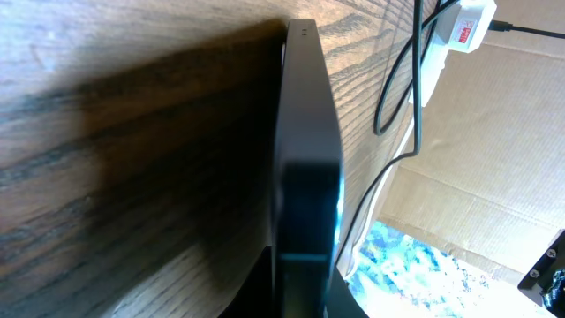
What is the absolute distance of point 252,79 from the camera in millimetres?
83

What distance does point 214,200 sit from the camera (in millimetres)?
89

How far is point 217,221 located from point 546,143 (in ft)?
2.968

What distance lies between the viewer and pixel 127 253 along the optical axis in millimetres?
67

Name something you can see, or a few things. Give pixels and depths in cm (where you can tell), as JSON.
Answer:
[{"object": "white socket", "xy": [465, 24], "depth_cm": 31.5}, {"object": "black cable", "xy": [417, 87]}, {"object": "phone", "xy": [308, 132], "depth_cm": 4.8}]

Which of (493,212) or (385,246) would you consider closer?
(493,212)

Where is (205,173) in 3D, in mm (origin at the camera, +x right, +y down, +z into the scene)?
(-22, 4, 80)

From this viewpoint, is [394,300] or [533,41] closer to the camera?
[533,41]

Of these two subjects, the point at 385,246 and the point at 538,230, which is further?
the point at 385,246

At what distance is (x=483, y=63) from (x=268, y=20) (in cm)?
83.7

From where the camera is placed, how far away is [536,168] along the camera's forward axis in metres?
0.725

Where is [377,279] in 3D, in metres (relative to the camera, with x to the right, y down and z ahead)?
(0.362, 0.462, 1.097)

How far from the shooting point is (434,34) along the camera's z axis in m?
0.351

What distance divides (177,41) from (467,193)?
3.163 ft

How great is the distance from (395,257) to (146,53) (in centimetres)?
113.4

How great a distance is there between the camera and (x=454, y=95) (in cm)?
76.9

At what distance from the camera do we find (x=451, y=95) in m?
0.772

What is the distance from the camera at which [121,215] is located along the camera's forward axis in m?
0.061
